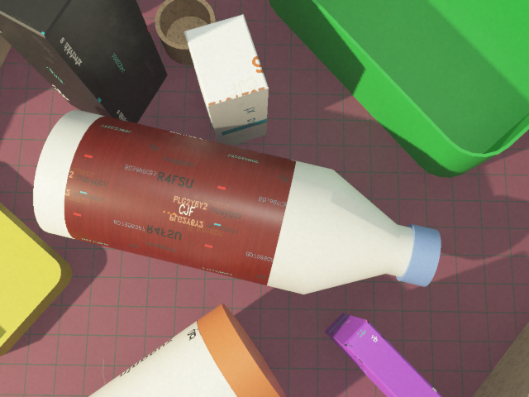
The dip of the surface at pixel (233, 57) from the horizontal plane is 0 degrees.
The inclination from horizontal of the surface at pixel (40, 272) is 0 degrees.
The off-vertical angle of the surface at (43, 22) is 90 degrees.
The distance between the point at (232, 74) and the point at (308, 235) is 8.2 cm.
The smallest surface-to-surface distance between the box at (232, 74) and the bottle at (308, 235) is 0.6 cm.
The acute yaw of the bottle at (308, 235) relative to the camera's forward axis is 80 degrees.
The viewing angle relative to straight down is 10 degrees.
